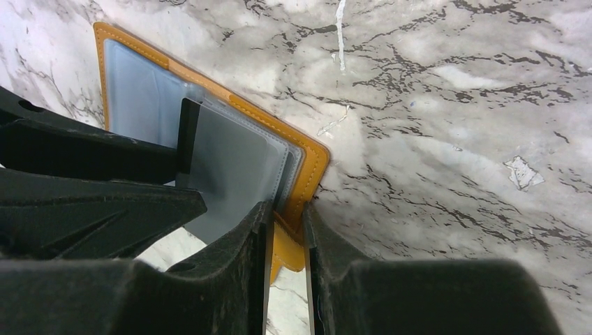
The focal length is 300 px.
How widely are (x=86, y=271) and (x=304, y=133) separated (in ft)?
0.364

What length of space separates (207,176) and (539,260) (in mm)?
152

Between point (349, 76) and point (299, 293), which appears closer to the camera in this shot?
point (349, 76)

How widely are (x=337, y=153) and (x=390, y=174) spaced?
0.024 metres

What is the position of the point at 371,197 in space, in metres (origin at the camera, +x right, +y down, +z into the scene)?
(0.032, 0.012, 0.131)

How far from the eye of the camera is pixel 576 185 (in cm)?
9.3

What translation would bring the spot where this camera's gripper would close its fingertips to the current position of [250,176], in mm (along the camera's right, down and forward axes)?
(-19, -15, 4)

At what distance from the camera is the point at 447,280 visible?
32mm

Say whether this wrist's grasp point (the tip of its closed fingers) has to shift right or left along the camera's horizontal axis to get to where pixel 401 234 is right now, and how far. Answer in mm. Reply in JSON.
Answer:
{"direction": "right", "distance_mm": 50}

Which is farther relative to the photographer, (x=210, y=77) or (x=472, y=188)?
(x=210, y=77)

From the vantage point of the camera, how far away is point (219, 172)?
0.534 ft

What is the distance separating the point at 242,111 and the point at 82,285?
0.406ft

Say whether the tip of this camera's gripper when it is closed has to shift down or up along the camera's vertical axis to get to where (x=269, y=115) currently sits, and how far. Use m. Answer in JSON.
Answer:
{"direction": "up", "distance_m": 0.044}

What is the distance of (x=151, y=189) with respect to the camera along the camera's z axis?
0.137 m

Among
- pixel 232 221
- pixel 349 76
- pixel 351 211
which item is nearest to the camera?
pixel 349 76

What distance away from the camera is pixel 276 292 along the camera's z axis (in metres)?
0.191

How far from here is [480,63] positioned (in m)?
0.095

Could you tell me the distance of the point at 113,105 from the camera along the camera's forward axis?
0.672ft

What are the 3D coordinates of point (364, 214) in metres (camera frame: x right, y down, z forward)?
(0.030, 0.020, 0.136)

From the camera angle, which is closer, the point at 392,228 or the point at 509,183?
the point at 509,183

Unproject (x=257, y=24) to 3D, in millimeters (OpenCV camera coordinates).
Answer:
(-17, -62, 130)

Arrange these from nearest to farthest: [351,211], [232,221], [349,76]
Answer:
[349,76], [351,211], [232,221]

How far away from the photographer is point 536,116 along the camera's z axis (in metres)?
0.092

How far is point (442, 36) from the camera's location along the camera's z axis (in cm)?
9.7

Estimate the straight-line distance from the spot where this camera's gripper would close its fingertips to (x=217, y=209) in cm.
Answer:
4.8

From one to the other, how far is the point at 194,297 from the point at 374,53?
0.324ft

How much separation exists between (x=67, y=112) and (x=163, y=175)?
0.147 m
